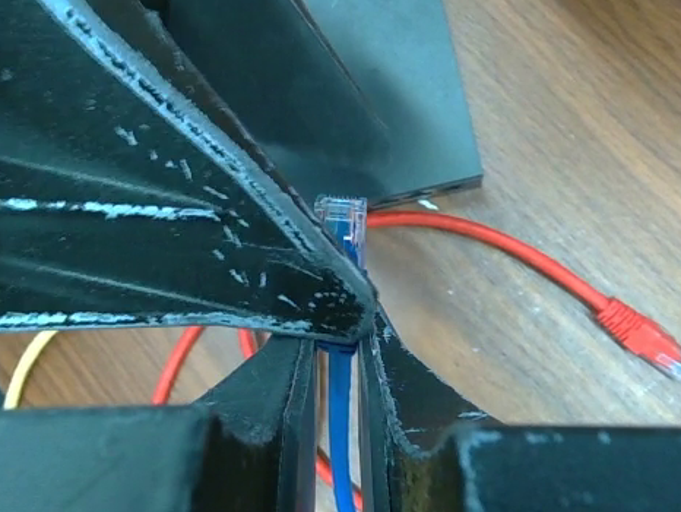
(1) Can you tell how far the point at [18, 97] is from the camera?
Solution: The depth is 8.5 centimeters.
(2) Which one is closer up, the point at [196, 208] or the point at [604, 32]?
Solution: The point at [196, 208], I think.
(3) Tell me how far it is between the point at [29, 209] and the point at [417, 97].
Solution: ~17.6 centimeters
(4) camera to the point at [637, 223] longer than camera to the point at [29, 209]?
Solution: yes
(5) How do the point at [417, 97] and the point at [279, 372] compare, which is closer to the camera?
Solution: It's the point at [279, 372].
